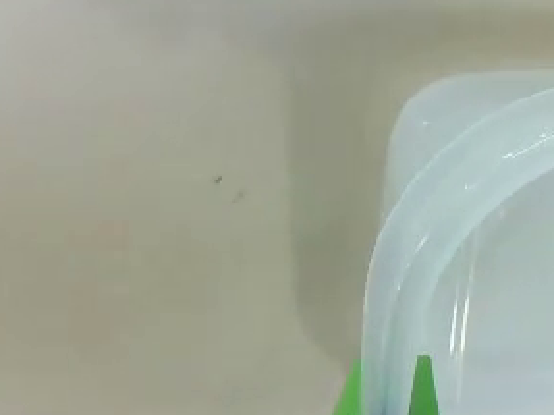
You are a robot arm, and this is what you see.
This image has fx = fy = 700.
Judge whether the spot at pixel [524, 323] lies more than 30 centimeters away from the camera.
No
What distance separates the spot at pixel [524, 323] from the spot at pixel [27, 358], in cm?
17.3 centimeters
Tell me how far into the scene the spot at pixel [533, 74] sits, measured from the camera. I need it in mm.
200 millimeters
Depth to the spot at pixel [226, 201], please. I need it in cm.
21.5 centimeters
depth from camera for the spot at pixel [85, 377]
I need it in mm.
243 millimeters
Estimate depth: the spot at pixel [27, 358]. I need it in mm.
238 millimeters
